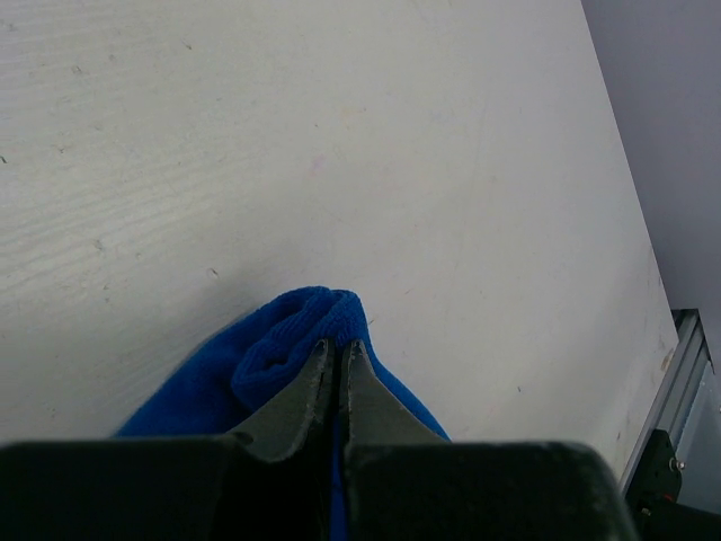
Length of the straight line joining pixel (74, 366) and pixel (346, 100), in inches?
About 6.7 in.
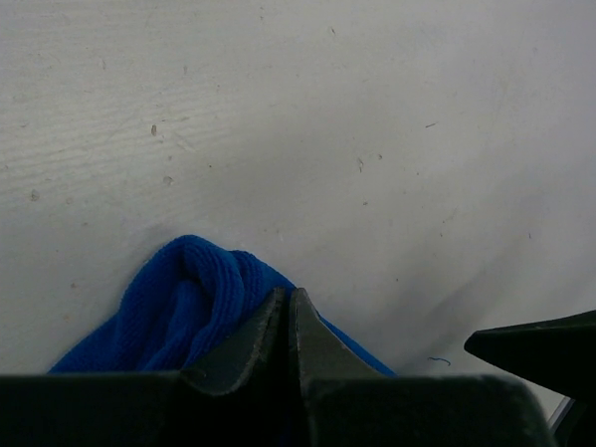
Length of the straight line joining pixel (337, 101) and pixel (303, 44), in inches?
About 1.2 in.
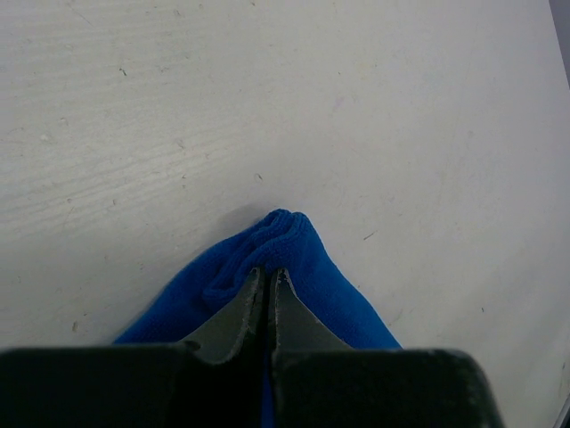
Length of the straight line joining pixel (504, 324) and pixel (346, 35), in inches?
About 10.6 in.
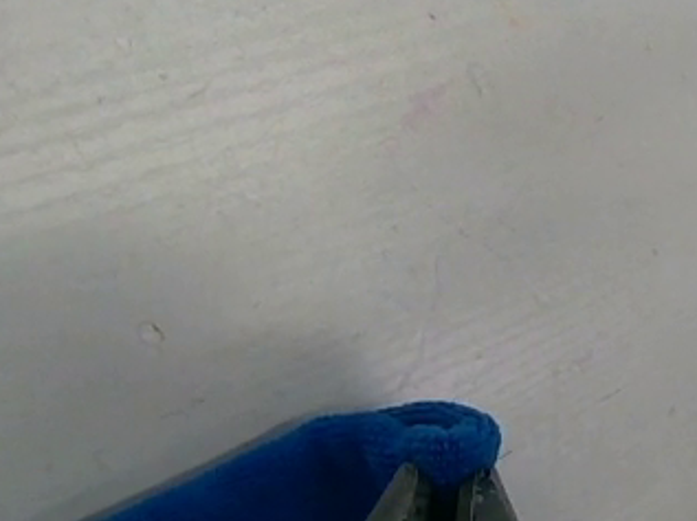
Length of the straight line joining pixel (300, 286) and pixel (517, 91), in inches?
About 2.7 in.
